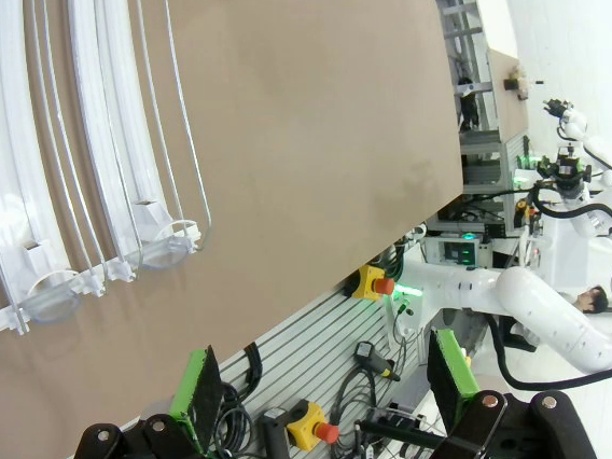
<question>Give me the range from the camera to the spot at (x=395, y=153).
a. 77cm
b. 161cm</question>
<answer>a. 77cm</answer>
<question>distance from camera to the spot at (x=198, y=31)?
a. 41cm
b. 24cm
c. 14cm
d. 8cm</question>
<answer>a. 41cm</answer>
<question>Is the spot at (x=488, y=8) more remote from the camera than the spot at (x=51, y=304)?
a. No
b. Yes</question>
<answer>b. Yes</answer>
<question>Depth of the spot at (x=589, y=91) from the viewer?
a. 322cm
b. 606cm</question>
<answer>a. 322cm</answer>
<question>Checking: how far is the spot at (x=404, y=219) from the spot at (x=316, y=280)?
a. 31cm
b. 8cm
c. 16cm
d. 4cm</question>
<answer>a. 31cm</answer>
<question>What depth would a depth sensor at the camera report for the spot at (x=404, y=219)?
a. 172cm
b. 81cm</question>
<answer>b. 81cm</answer>
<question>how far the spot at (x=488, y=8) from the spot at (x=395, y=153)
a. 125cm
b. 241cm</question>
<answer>b. 241cm</answer>
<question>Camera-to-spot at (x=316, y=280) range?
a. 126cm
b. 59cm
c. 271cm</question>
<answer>b. 59cm</answer>
